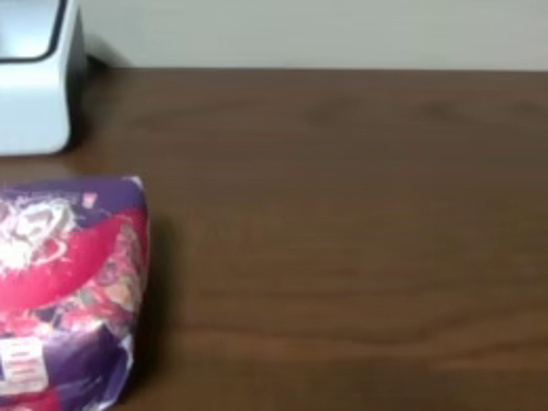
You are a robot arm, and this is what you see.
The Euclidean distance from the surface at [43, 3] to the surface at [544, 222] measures 15.1 in.
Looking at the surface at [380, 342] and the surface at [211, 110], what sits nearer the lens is the surface at [380, 342].
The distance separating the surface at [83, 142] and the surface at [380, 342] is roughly 10.9 in.
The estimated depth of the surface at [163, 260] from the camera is 15.2 in.
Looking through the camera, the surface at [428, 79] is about 23.0 in away.
